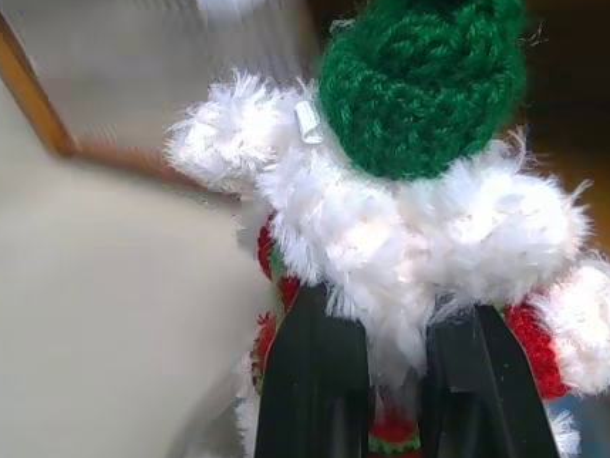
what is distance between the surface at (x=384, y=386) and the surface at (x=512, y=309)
About 2.4 cm.

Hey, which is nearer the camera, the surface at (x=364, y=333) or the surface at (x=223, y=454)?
The surface at (x=364, y=333).

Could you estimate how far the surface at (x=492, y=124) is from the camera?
About 8.4 cm.

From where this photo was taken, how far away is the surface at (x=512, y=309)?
About 9.1 cm.

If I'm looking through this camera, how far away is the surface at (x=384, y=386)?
About 9.0 cm.

